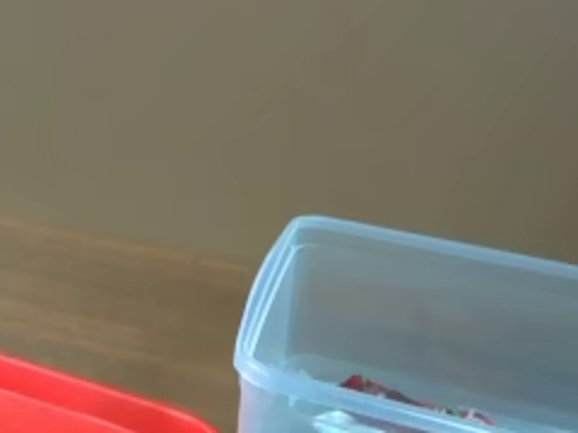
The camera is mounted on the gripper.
* **the surface at column 297, row 405 z-depth:** 28.8cm
* **camera-to-surface at column 191, row 85 distance:** 59.4cm
* **sensor-to-surface at column 246, row 13 distance:** 57.2cm
* **lens-to-surface at column 13, row 169 distance:** 63.4cm
